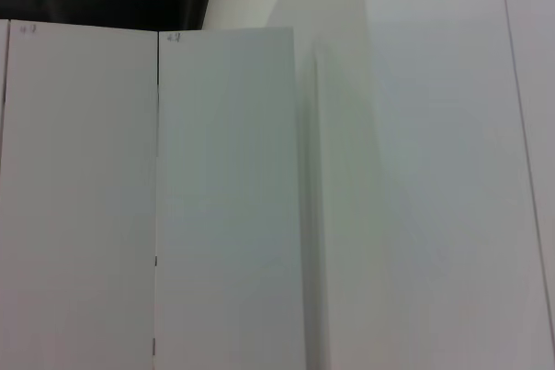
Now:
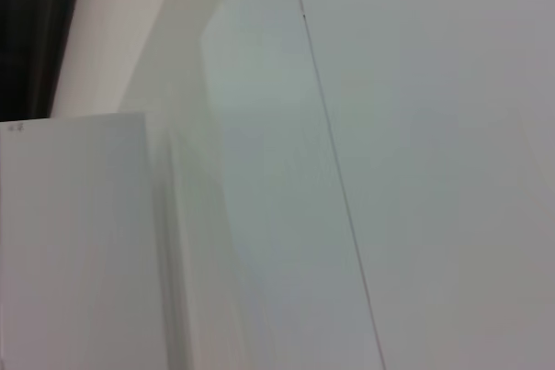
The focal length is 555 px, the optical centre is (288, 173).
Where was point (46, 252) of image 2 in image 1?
[196, 157]
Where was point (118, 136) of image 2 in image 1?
[267, 49]
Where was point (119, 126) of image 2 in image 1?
[269, 39]
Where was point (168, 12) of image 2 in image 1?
out of view
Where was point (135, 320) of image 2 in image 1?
[273, 230]
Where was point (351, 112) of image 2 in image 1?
[543, 18]
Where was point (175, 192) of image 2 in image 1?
[320, 108]
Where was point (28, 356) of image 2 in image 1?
[177, 250]
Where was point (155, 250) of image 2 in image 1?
[296, 165]
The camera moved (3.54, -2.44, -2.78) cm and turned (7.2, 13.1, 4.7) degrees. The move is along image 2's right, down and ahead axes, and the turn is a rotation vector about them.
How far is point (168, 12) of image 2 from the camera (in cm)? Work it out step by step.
In image 1: out of view, so can't triangulate
Depth ≈ 116.2 cm
